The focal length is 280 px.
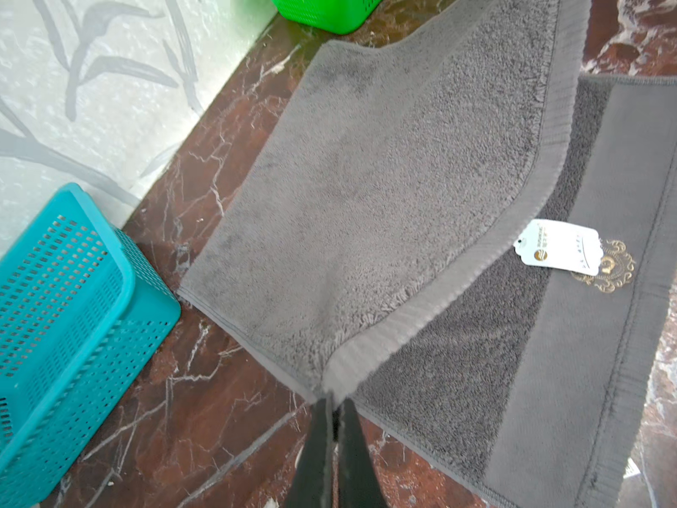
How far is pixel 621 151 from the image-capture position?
0.869 feet

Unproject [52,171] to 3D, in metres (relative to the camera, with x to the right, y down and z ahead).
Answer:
(-0.439, -0.119, 0.433)

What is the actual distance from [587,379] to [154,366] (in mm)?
464

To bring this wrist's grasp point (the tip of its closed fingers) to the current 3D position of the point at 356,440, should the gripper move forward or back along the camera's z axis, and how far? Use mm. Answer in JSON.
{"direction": "back", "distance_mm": 21}

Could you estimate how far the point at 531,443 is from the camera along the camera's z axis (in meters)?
0.22

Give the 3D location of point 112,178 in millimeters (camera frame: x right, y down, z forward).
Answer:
(-395, -124, 495)

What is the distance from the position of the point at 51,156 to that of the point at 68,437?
0.37 meters

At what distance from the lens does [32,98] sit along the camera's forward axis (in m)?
0.39

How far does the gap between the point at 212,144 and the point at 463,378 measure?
0.49m

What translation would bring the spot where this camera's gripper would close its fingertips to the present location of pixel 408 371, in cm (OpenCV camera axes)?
(6.6, 5.2, 17.3)

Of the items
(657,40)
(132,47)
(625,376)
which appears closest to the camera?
(625,376)

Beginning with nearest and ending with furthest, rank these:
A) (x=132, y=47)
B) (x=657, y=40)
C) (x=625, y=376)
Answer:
(x=625, y=376)
(x=657, y=40)
(x=132, y=47)

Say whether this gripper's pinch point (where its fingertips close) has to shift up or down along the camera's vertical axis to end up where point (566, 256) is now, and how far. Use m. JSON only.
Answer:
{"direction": "up", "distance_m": 0.049}

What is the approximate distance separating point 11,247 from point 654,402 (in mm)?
716

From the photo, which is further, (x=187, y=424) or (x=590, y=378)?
(x=187, y=424)

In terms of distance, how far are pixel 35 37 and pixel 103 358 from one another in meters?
0.40

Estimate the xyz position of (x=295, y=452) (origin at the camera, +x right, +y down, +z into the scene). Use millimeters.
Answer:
(-43, 181, 280)

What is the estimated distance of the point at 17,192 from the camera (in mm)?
414

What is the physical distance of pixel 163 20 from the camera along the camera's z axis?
46.2 centimetres

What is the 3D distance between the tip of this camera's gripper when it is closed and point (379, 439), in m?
0.20

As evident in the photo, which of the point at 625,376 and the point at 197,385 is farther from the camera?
the point at 197,385

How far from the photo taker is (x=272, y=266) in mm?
357

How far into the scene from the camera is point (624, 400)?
0.692ft

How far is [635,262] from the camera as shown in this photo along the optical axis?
0.23m

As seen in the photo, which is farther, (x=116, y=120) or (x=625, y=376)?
(x=116, y=120)

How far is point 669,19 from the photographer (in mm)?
289

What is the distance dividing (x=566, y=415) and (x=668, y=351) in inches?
3.32
